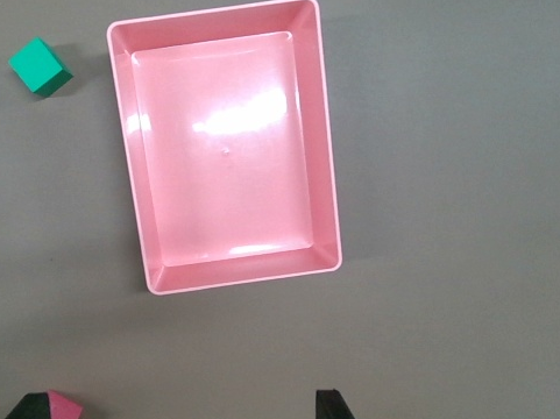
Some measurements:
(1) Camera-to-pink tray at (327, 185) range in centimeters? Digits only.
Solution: 55.4
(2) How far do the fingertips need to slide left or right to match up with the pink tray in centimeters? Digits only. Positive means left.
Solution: -15.5
